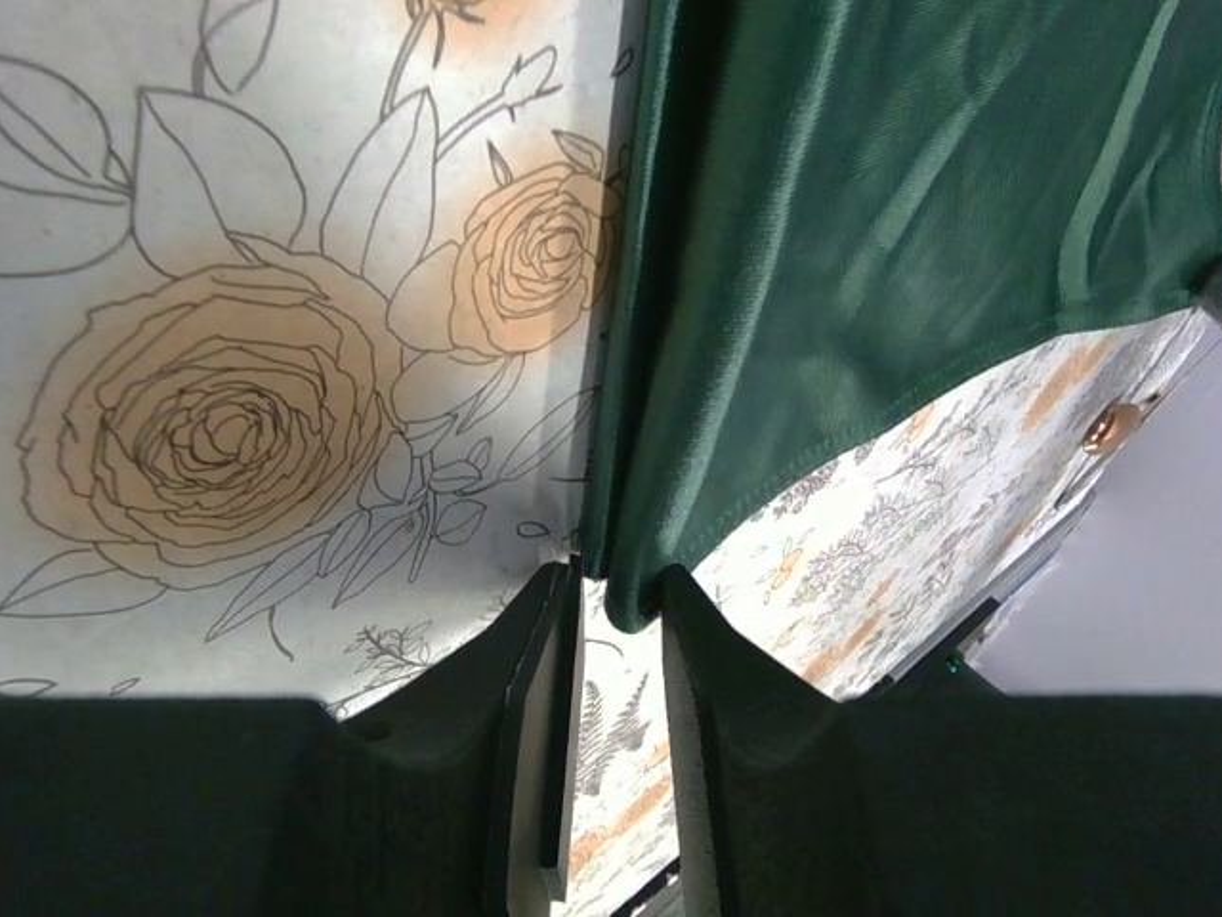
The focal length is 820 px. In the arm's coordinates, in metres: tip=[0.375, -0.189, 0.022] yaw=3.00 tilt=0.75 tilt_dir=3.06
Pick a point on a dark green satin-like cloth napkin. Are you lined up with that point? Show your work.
Dark green satin-like cloth napkin: pixel (925, 167)
Going straight down, the gripper lands at: (616, 570)
Gap right in the picture ≈ 0.079 m
Gap up in the picture ≈ 0.050 m
Picture right, in the arm's axes = (cos(yaw), sin(yaw)) = (cos(3.00), sin(3.00)) = (-0.990, 0.141)
Picture up, in the arm's axes = (-sin(yaw), cos(yaw)) = (-0.141, -0.990)
Move = gap right * picture right + gap up * picture up = 0.079 * (-0.990, 0.141) + 0.050 * (-0.141, -0.990) = (-0.085, -0.038) m
Goal = tip + move = (0.375, -0.189) + (-0.085, -0.038) = (0.290, -0.227) m
Distance to move = sqrt((-0.085)^2 + (-0.038)^2) = 0.093 m
Lined up (within 0.02 m)? 0.093 >= 0.02, so no
